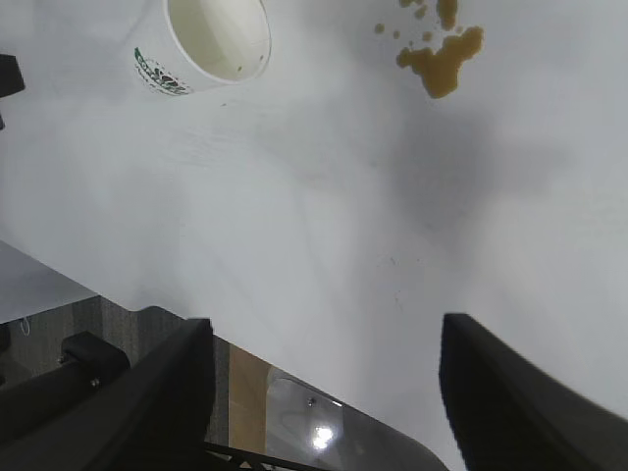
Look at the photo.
Find the distance between the spot at pixel (148,216) and the camera. (in cm) Answer in JSON.
Answer: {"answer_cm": 49.2}
Please report the distance between the lens and the spot at pixel (407,411). (in cm) Answer in JSON.
Answer: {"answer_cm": 34.8}
How much distance lies between the spot at pixel (407,411) and the spot at pixel (2,295), point to point? (in cm) Answer in JSON.
Answer: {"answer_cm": 82.2}
am i right that the spot at pixel (569,101) is further from camera than the spot at pixel (492,381)
Answer in JSON.
Answer: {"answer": true}
The spot at pixel (338,28) closer than 54 centimetres to the lens? Answer in JSON.
Answer: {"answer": true}
Distance of the spot at pixel (273,242) from the lens? (in cm) Answer in JSON.
Answer: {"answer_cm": 40.3}
